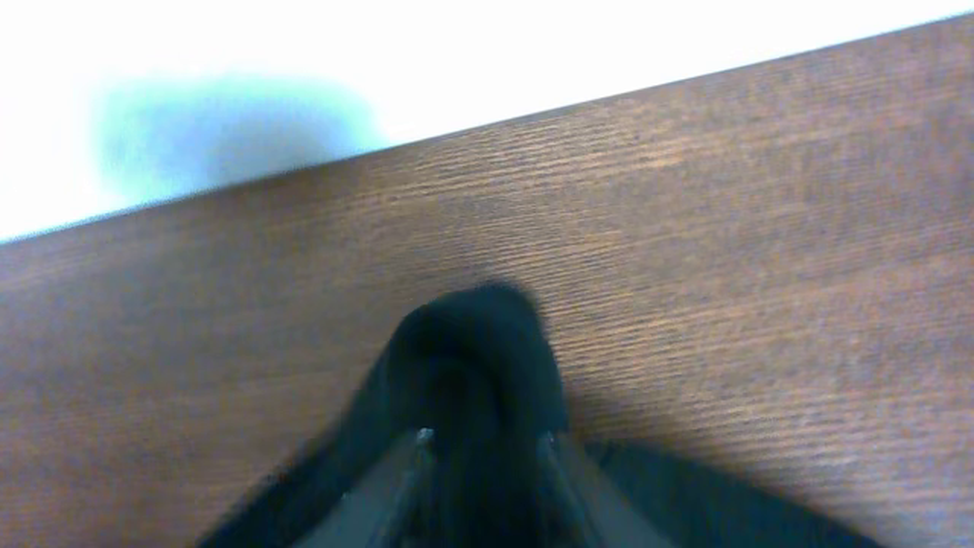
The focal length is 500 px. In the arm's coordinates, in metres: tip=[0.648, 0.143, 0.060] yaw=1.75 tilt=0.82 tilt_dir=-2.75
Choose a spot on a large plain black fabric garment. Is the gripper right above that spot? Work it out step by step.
Large plain black fabric garment: at (461, 381)
Spot straight below the gripper: (527, 457)
Gap right in the picture: about -0.016 m
Gap up in the picture: about 0.021 m
Picture right, in the arm's axes = (cos(yaw), sin(yaw)) = (cos(1.75), sin(1.75)) = (-0.178, 0.984)
Picture up, in the arm's axes = (-sin(yaw), cos(yaw)) = (-0.984, -0.178)
Move = gap right * picture right + gap up * picture up = -0.016 * (-0.178, 0.984) + 0.021 * (-0.984, -0.178) = (-0.018, -0.019) m
Target = tip + move = (0.648, 0.143) + (-0.018, -0.019) = (0.630, 0.124) m
Length of the move = sqrt((-0.018)^2 + (-0.019)^2) = 0.026 m
Lined up (within 0.02 m)? 0.026 >= 0.02, so no
